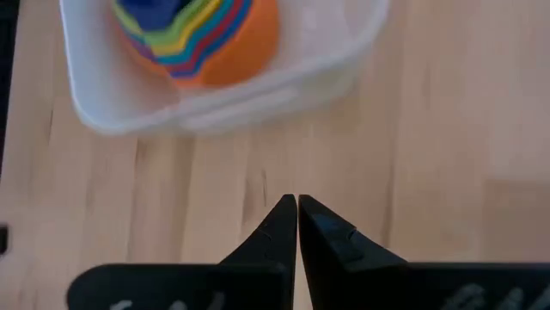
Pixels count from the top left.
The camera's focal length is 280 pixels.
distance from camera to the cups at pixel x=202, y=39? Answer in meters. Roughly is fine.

~0.14 meters

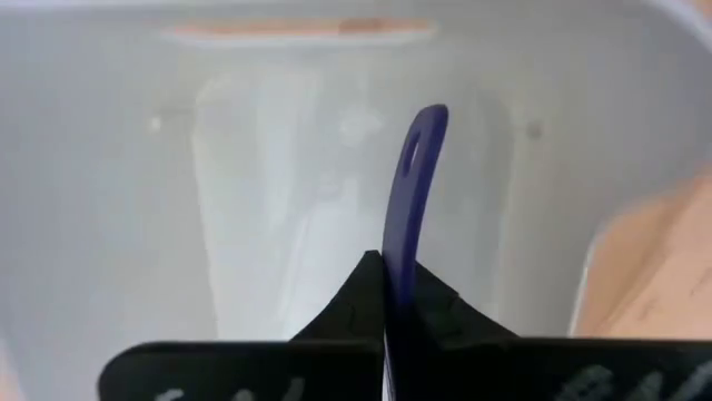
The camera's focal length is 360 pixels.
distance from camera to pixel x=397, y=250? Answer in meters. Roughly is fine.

~0.09 meters

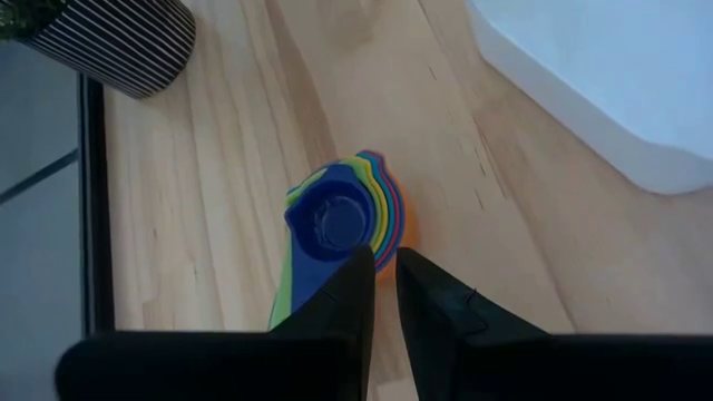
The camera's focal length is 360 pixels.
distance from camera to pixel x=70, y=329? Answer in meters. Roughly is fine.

~0.36 meters

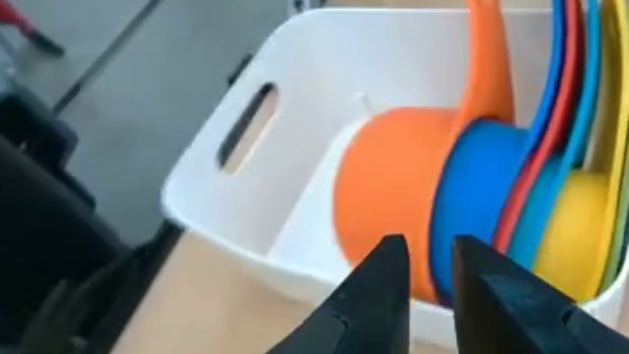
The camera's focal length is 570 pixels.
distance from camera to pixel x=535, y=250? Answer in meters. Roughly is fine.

~0.18 meters

